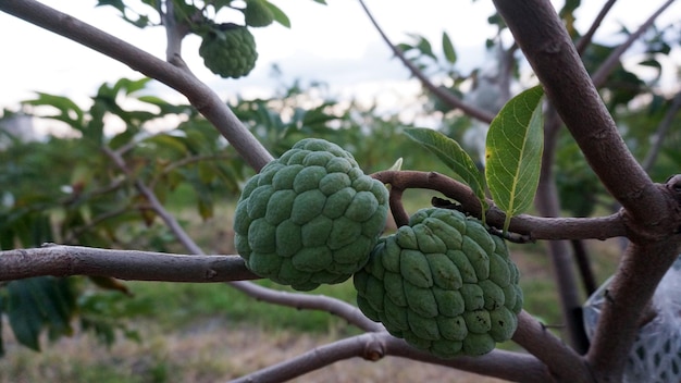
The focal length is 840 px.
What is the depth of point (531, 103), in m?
0.41
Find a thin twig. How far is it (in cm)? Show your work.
Location: (246, 285)
Endpoints: (104, 150), (374, 329)
Size in pixels = sqrt((374 - 104)^2 + (329 - 150)^2) = 324 px
Physical size: about 27.9 cm
Depth = focal length * physical size / size in pixels = 840 * 27.9 / 324 = 72.3 cm
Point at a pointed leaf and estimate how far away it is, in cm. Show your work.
Location: (516, 152)
Endpoints: (505, 229), (525, 90)
Size in pixels = sqrt((525 - 505)^2 + (229 - 90)^2) = 140 px
Physical size: about 7.3 cm
Depth = focal length * physical size / size in pixels = 840 * 7.3 / 140 = 43.8 cm
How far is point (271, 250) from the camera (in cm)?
43.1
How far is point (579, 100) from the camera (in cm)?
39.4
